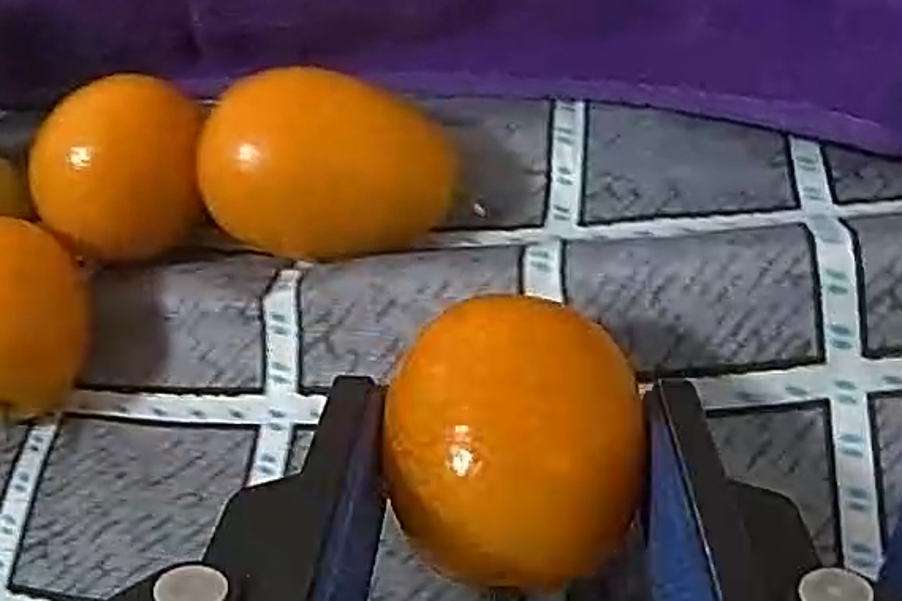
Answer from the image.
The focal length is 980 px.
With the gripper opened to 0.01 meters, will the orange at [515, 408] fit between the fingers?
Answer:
Nope
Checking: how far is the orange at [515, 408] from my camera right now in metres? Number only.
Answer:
0.104
